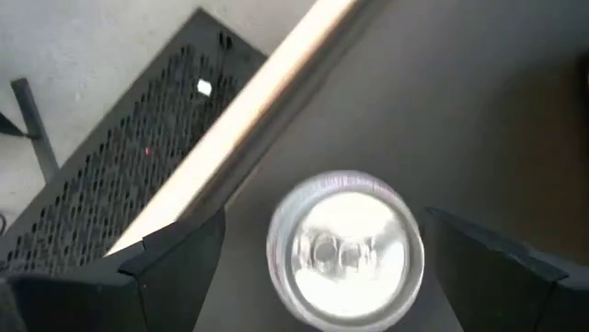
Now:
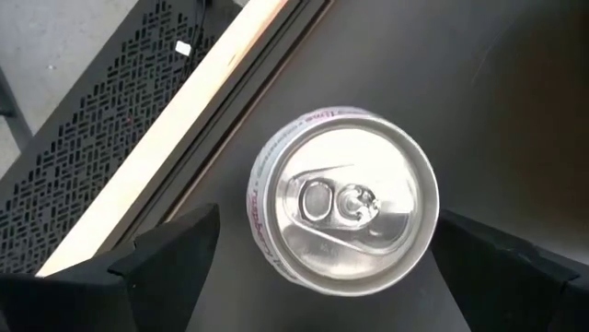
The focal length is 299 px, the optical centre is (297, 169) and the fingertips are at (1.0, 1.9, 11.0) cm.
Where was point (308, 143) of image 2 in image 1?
[319, 205]
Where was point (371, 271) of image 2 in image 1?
[371, 311]
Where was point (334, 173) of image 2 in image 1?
[339, 230]
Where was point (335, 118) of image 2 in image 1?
[344, 183]
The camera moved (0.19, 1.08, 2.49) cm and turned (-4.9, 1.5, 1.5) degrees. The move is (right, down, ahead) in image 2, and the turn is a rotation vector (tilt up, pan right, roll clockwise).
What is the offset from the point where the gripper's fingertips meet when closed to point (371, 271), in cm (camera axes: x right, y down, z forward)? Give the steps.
Match in image 1: (371, 311)
Lens distortion: small
With the camera's turn undone = (371, 311) rotated by (4.9, -1.5, -1.5) degrees = (363, 278)
Disparity in x = 363 - 371 = -8 px, too small to triangulate
Depth: about 9.9 cm
Right of the camera = (x - centre x) * depth / focal length = (371 - 297) * 9.9 / 299 = 2.5 cm
Down from the camera = (y - centre y) * depth / focal length = (271 - 169) * 9.9 / 299 = 3.4 cm
Offset = (right, down, depth) - fingertips = (2.5, 3.4, 9.9) - (1.0, 1.9, 11.0) = (1.5, 1.5, -1.1) cm
Would the fingertips close on that exact spot? maybe
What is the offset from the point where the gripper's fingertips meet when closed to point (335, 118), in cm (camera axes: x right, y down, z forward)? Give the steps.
Match in image 1: (344, 183)
Lens distortion: small
With the camera's turn undone = (344, 183) rotated by (4.9, -1.5, -1.5) degrees = (336, 156)
Disparity in y = 156 - 118 = 38 px
Pixels from centre = 156 - 169 = -13 px
Depth = (focal length * move down - pixels from centre * move ahead) / disparity = (299 * 1.08 - (-13) * 2.49) / 38 = (322.92 - (-32.37)) / 38 = 355.29 / 38 = 9.3 cm
Right of the camera = (x - centre x) * depth / focal length = (335 - 297) * 9.3 / 299 = 1.2 cm
Down from the camera = (y - centre y) * depth / focal length = (118 - 169) * 9.3 / 299 = -1.6 cm
Offset = (right, down, depth) - fingertips = (1.2, -1.6, 9.3) - (1.0, 1.9, 11.0) = (0.2, -3.5, -1.7) cm
Would the fingertips close on that exact spot? no
